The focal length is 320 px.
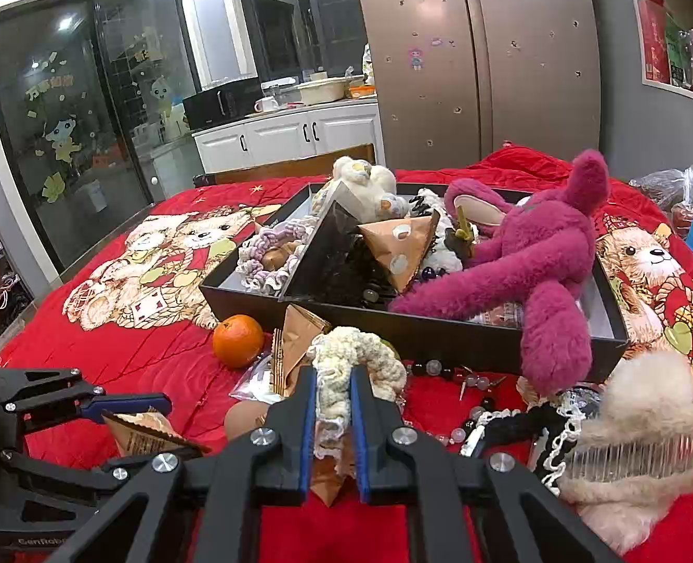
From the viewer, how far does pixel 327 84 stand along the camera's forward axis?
156.7 centimetres

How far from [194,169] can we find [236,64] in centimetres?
86.1

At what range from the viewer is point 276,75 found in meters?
1.93

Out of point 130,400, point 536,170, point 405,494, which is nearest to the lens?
point 405,494

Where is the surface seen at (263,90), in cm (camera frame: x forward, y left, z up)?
(185.1, 55.2, 131.5)

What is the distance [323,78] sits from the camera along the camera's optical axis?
1.62m

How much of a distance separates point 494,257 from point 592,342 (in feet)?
0.33

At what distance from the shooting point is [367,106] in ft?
4.90

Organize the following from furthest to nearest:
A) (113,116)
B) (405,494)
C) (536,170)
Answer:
1. (113,116)
2. (536,170)
3. (405,494)

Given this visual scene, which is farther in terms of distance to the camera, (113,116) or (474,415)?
(113,116)

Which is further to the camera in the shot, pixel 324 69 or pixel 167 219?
pixel 324 69

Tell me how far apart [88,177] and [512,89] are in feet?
6.85

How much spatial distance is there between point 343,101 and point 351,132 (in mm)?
180

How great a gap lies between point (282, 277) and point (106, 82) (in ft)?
6.65

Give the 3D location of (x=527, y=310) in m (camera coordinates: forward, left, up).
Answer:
(0.142, -0.092, -0.014)

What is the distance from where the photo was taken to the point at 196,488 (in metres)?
0.06

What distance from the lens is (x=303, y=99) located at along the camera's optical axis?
1651 mm

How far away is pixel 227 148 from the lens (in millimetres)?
1854

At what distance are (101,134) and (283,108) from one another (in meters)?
1.12

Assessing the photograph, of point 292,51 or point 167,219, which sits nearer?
point 167,219

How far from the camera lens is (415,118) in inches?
43.40

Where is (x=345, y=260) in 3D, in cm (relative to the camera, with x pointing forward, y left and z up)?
(22.8, 0.0, 1.5)

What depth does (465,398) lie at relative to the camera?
172 millimetres
